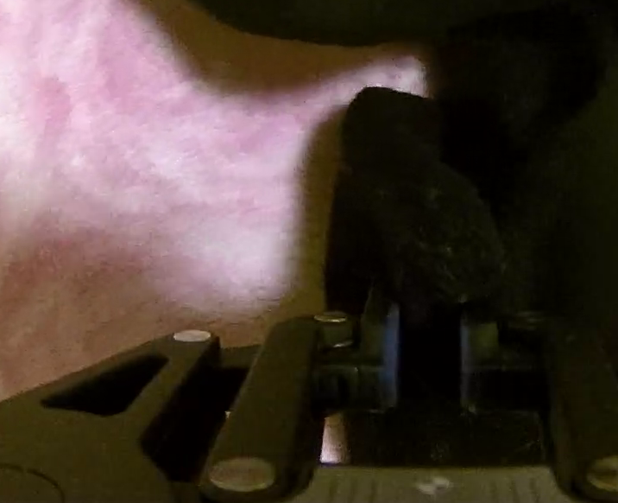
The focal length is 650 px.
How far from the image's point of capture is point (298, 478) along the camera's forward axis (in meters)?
0.070

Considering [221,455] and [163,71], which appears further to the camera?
[163,71]

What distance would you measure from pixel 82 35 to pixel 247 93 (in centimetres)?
5.7

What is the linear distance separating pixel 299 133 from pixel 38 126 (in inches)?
3.42

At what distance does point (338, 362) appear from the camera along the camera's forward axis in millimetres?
104

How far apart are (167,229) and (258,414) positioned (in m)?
0.125

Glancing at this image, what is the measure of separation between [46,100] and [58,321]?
0.065 metres

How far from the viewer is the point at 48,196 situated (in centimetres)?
17.9

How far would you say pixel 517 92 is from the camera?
21.2cm

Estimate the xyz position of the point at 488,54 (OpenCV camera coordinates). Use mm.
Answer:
(63, -69, 215)

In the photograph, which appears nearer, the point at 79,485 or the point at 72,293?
the point at 79,485

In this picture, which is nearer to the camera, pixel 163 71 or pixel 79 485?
pixel 79 485

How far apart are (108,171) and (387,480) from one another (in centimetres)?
14.5

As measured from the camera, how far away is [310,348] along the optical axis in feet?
0.336

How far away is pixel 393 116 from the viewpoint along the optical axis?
202 millimetres

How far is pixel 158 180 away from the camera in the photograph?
194 mm

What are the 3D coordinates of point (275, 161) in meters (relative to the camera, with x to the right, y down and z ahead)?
(-0.011, -0.030, 0.212)

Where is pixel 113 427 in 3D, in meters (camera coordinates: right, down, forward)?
(-0.025, 0.023, 0.077)

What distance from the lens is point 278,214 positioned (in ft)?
0.707

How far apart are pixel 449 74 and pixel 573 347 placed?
0.155 meters

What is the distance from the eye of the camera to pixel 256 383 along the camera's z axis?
91mm
